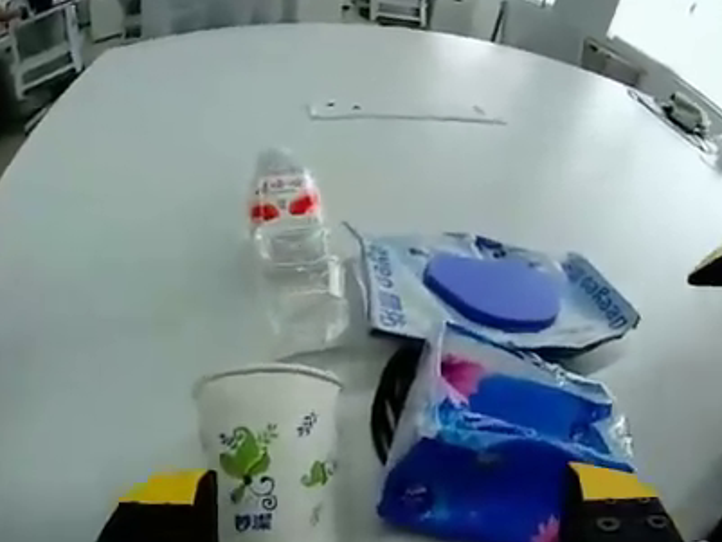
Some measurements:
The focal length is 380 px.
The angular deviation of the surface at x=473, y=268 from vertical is 72°.
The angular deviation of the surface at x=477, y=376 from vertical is 73°.
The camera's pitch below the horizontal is 48°.
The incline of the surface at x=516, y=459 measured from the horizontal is 56°.
